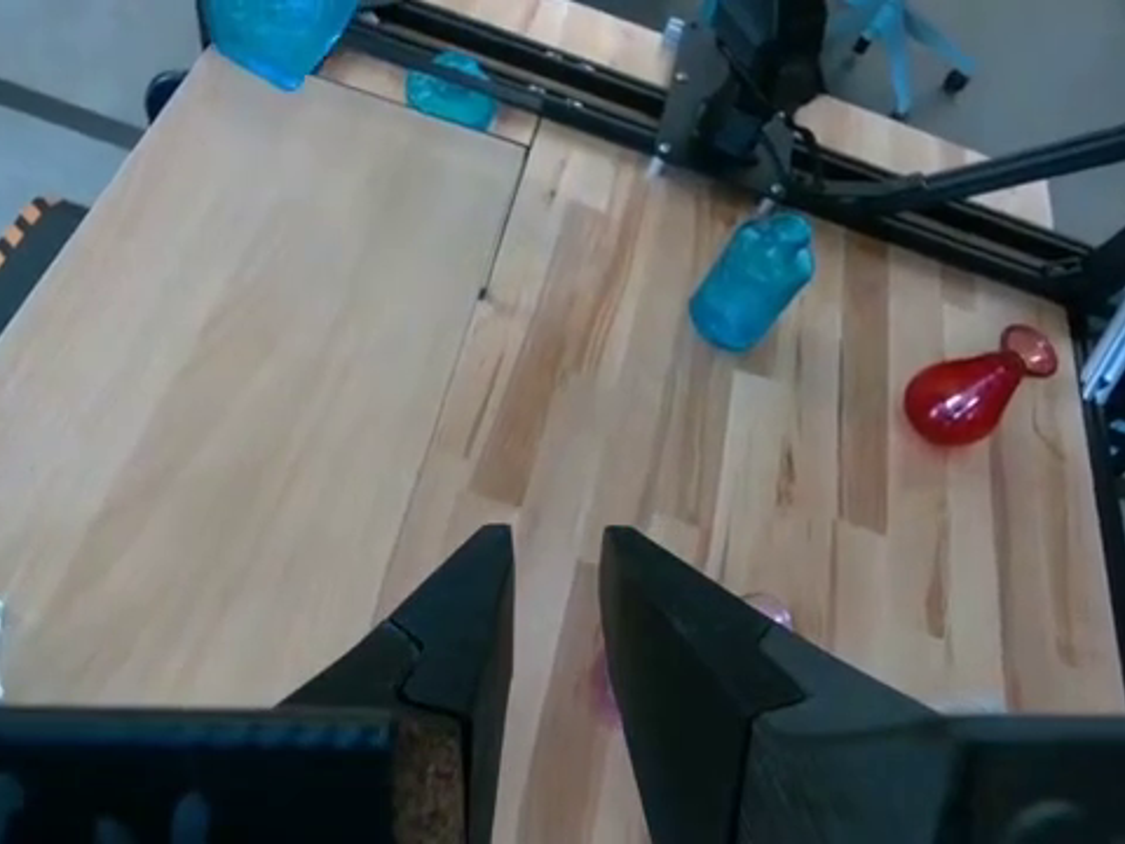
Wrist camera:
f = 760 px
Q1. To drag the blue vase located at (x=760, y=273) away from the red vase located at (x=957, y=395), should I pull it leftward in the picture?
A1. Yes

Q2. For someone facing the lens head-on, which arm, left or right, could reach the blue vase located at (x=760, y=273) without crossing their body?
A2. Left

